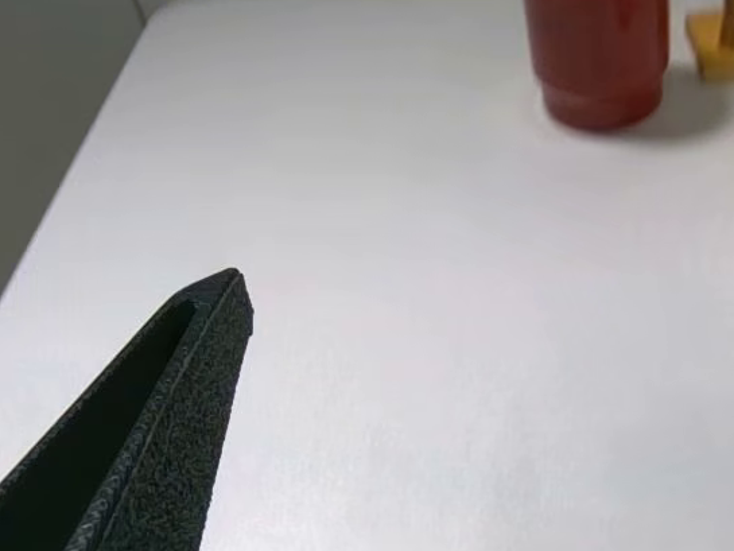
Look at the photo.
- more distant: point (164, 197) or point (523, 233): point (164, 197)
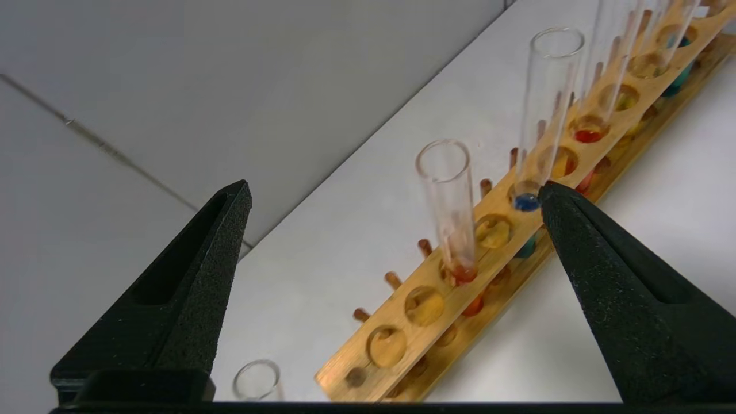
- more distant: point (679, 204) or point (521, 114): point (521, 114)
